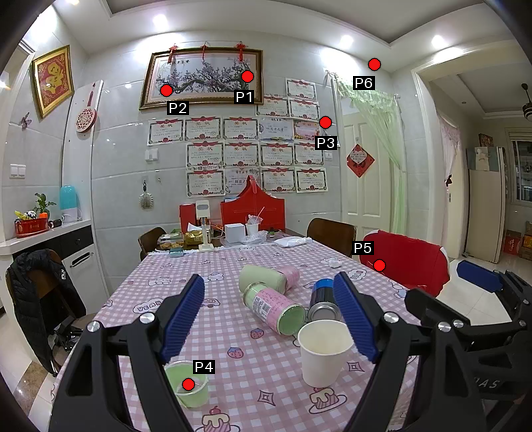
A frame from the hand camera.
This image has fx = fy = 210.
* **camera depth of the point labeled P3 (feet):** 5.1
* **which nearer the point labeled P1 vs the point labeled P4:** point labeled P4
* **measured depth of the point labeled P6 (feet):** 5.3
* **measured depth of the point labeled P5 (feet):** 2.5
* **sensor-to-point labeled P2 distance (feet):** 3.8
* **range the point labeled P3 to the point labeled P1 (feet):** 2.5
